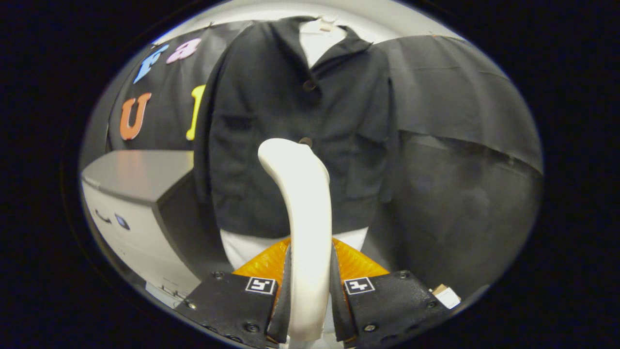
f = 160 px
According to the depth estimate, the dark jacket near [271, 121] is 0.219m from the camera.
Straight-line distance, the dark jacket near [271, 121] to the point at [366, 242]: 0.784m.
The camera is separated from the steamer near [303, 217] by 0.111m.
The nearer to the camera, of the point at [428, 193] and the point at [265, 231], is the point at [265, 231].
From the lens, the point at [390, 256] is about 0.584m away.
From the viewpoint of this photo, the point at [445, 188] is 0.394m away.
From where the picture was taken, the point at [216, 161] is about 0.218m away.
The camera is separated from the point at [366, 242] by 0.724m.
